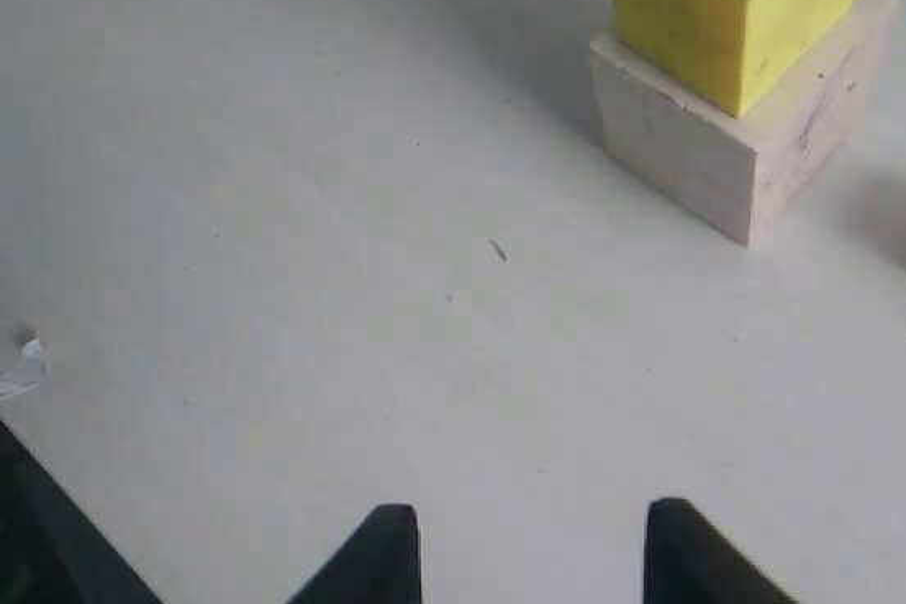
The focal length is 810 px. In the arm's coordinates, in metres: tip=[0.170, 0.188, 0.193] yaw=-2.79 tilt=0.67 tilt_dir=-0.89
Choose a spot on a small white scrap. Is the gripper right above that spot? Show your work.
Small white scrap: at (27, 369)
Spot straight below the gripper: (644, 566)
Gap right in the image ≈ -0.314 m
Gap up in the image ≈ 0.093 m
Image right, in the arm's axes = (cos(yaw), sin(yaw)) = (cos(-2.79), sin(-2.79)) = (-0.939, -0.344)
Image up, in the arm's axes = (-sin(yaw), cos(yaw)) = (0.344, -0.939)
Move = gap right · image right + gap up · image up = -0.314 · (-0.939, -0.344) + 0.093 · (0.344, -0.939) = (0.327, 0.021) m
Target = tip + move = (0.170, 0.188) + (0.327, 0.021) = (0.497, 0.209) m
Length of the move = √(0.327² + 0.021²) = 0.328 m
Lined up (within 0.02 m)? 0.328 ≥ 0.02, so no
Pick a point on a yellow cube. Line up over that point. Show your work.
Yellow cube: at (726, 33)
Spot straight below the gripper: (644, 566)
Gap right in the image ≈ 0.038 m
Gap up in the image ≈ 0.161 m
Image right, in the arm's axes = (cos(yaw), sin(yaw)) = (cos(-2.79), sin(-2.79)) = (-0.939, -0.344)
Image up, in the arm's axes = (-sin(yaw), cos(yaw)) = (0.344, -0.939)
Move = gap right · image right + gap up · image up = 0.038 · (-0.939, -0.344) + 0.161 · (0.344, -0.939) = (0.020, -0.164) m
Target = tip + move = (0.170, 0.188) + (0.020, -0.164) = (0.190, 0.024) m
Length of the move = √(0.020² + (-0.164)²) = 0.165 m
Lined up to begin with (within 0.02 m)? 0.165 ≥ 0.02, so no
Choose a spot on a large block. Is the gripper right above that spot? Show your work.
Large block: at (733, 171)
Spot straight below the gripper: (644, 566)
Gap right in the image ≈ 0.040 m
Gap up in the image ≈ 0.144 m
Image right, in the arm's axes = (cos(yaw), sin(yaw)) = (cos(-2.79), sin(-2.79)) = (-0.939, -0.344)
Image up, in the arm's axes = (-sin(yaw), cos(yaw)) = (0.344, -0.939)
Move = gap right · image right + gap up · image up = 0.040 · (-0.939, -0.344) + 0.144 · (0.344, -0.939) = (0.012, -0.149) m
Target = tip + move = (0.170, 0.188) + (0.012, -0.149) = (0.182, 0.039) m
Length of the move = √(0.012² + (-0.149)²) = 0.149 m
Lined up (within 0.02 m)? 0.149 ≥ 0.02, so no
